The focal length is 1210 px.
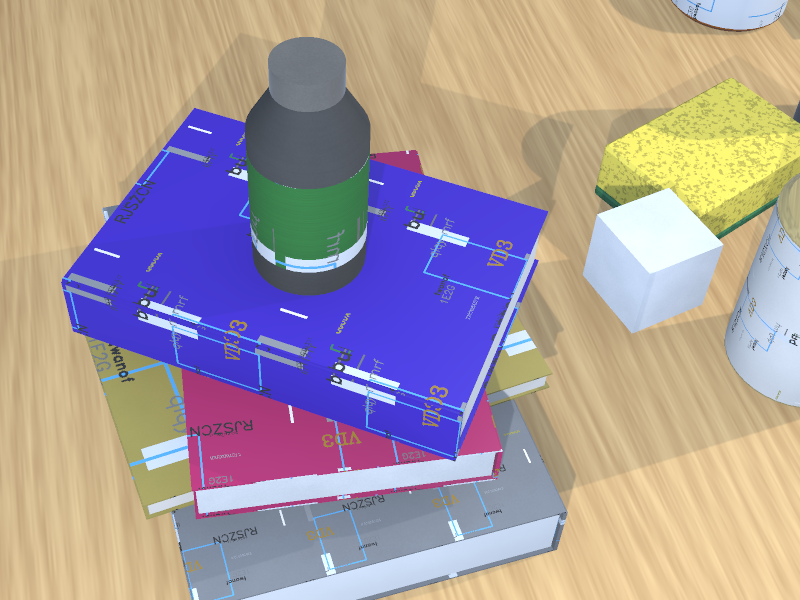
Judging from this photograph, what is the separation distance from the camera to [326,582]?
20.71 inches

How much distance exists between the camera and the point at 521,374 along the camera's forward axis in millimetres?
579

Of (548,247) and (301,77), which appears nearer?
(301,77)

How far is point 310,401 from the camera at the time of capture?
524 millimetres

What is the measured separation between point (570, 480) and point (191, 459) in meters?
0.19

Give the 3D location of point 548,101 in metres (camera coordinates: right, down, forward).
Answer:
(0.097, -0.129, 0.788)

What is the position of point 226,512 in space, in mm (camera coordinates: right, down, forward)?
(-75, 91, 521)

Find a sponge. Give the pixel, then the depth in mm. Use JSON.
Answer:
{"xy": [707, 157], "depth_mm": 701}

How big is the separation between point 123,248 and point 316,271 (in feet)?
0.30

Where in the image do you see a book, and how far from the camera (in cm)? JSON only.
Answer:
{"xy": [323, 349], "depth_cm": 51.0}

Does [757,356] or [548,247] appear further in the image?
[548,247]

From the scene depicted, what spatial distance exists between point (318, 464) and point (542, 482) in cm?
10.9

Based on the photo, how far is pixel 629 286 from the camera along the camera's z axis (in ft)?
2.12

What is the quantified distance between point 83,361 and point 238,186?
13.6 centimetres

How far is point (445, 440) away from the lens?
20.02 inches

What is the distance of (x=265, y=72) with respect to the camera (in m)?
0.79

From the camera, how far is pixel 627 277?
645 mm

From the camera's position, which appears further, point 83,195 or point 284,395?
point 83,195

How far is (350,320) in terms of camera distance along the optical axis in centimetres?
52.1
